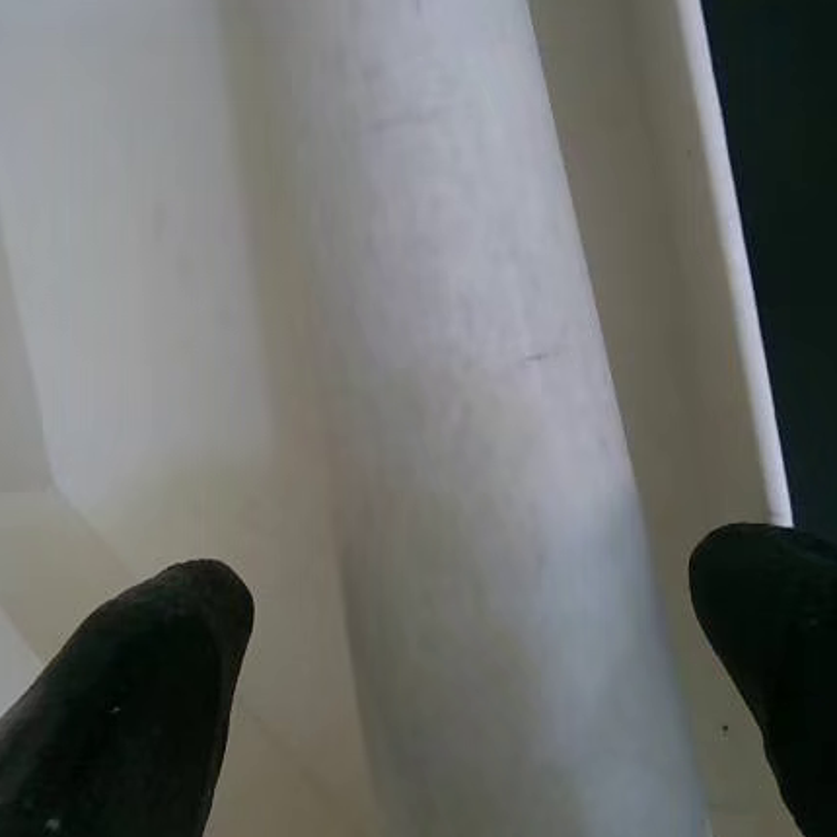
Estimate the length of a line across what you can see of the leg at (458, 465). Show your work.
Physical size ~ 3.6 cm
Edge pixels: (342, 491), (621, 431)
Size in the image = sqrt((621 - 342)**2 + (491 - 431)**2) = 285 px
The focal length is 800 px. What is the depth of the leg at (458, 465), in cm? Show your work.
Distance = focal length * physical size / size in the image = 800 * 3.6 / 285 = 10.1 cm
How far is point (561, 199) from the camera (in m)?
0.10
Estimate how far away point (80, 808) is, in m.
0.06
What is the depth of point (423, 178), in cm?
9.8
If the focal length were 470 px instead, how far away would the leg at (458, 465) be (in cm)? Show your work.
Distance = focal length * physical size / size in the image = 470 * 3.6 / 285 = 5.9 cm
